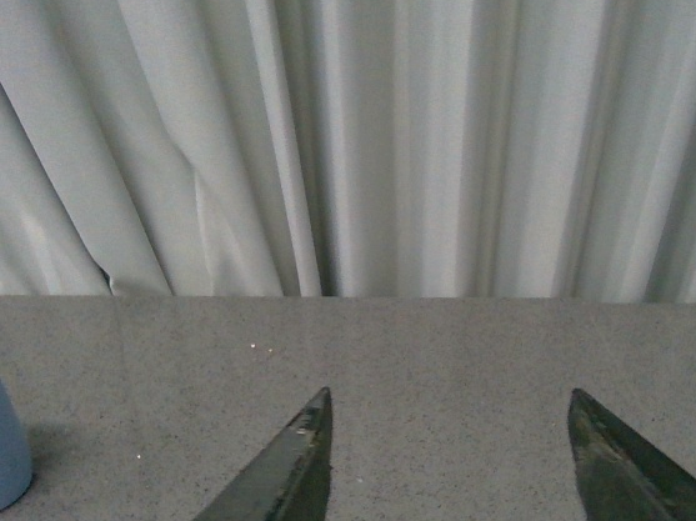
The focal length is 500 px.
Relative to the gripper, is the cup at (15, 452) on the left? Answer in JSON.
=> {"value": true}
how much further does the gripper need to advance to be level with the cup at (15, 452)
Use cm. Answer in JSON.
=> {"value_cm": 20}
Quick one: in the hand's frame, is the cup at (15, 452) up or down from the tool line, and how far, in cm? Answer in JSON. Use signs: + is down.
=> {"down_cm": 24}
